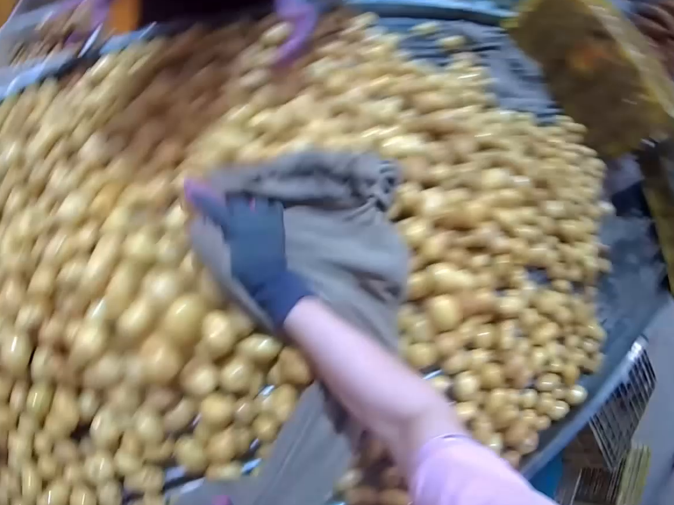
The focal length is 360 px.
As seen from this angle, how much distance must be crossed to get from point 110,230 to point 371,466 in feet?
1.499

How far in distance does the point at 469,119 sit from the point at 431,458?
58.9cm

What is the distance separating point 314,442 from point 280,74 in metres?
0.541

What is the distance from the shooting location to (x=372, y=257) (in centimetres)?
45.1

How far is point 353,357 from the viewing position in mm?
335

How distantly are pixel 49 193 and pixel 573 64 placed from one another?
1.180 metres

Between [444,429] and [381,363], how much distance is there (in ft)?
0.287

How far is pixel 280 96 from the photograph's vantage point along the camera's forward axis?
52.2cm

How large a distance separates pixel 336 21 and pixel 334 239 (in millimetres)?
496

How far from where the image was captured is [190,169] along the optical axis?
1.472 feet

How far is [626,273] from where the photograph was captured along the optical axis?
0.696 m

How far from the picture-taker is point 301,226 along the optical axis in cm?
43.8

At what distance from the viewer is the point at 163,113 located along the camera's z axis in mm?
467

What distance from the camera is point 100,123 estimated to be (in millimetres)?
443

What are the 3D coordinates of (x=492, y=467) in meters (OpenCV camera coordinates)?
(0.110, 0.148, 0.199)

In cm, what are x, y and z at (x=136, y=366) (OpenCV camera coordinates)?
(-22.1, 12.2, 33.6)

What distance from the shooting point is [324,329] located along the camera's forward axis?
13.96 inches

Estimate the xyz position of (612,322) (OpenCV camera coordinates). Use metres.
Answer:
(0.667, 0.155, 0.666)
